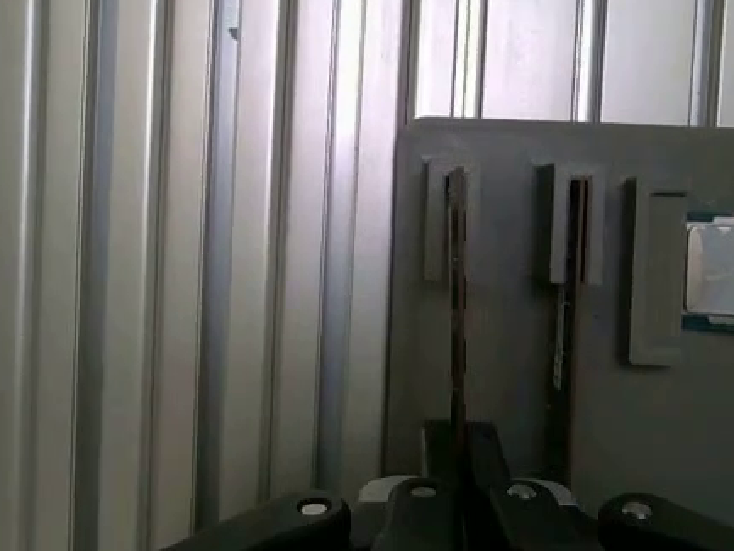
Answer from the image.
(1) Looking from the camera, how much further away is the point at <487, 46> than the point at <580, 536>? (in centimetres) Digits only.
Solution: 11.5
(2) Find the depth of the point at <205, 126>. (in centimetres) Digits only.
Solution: 21.8
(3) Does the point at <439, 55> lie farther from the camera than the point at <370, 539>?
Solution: Yes
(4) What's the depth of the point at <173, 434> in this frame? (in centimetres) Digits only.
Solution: 22.8
